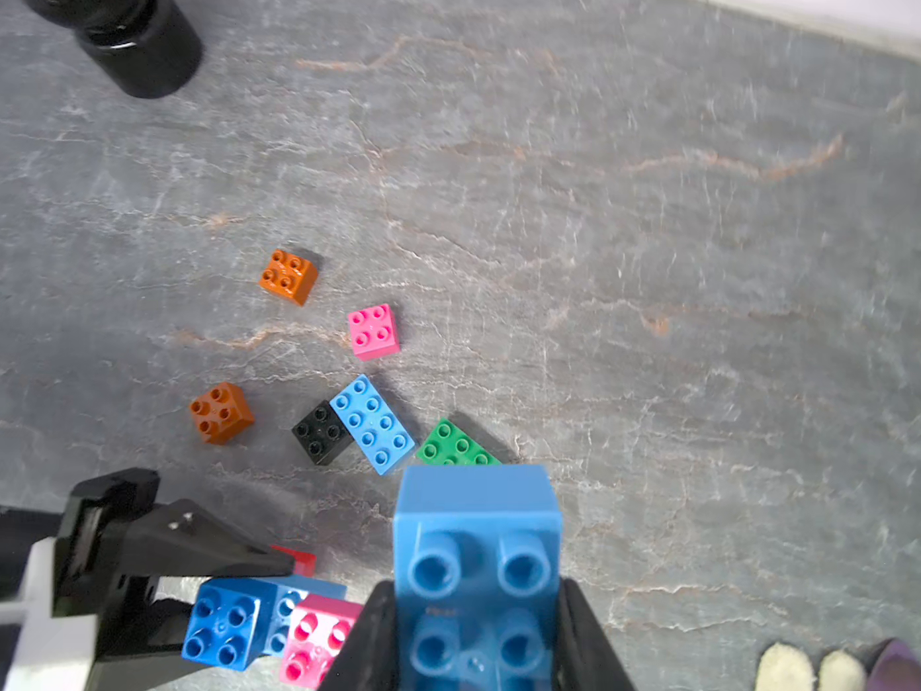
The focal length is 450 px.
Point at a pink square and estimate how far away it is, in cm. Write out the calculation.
Pixel: (374, 337)
Edge pixels: (366, 309), (379, 357)
Apparent size = sqrt((379 - 366)**2 + (357 - 309)**2) = 50 px
Real size ~ 3.6 cm
Distance from the camera = focal length * real size / apparent size = 450 * 3.6 / 50 = 32.4 cm
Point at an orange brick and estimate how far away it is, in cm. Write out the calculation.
Pixel: (220, 411)
Edge pixels: (208, 392), (235, 435)
Apparent size = sqrt((235 - 208)**2 + (435 - 392)**2) = 51 px
Real size ~ 3.5 cm
Distance from the camera = focal length * real size / apparent size = 450 * 3.5 / 51 = 30.9 cm
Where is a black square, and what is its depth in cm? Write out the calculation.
Pixel: (321, 436)
Edge pixels: (307, 414), (336, 454)
Apparent size = sqrt((336 - 307)**2 + (454 - 414)**2) = 49 px
Real size ~ 3.5 cm
Distance from the camera = focal length * real size / apparent size = 450 * 3.5 / 49 = 32.1 cm
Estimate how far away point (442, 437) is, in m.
0.308
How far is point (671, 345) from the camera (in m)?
0.336
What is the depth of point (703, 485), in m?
0.311
